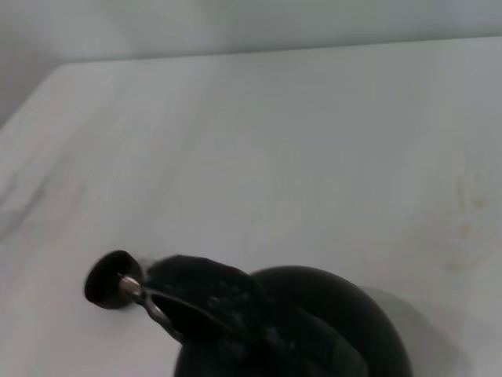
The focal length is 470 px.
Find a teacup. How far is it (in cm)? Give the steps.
Location: (110, 280)
Edge pixels: (100, 307), (127, 253)
Size in pixels = √((127 - 100)² + (307 - 253)²) = 60 px
True size ≈ 5.1 cm
Distance from the camera = focal length × true size / size in pixels = 470 × 5.1 / 60 = 40.0 cm
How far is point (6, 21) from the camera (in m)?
0.857
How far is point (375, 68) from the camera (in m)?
0.480
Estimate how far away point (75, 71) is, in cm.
84.1
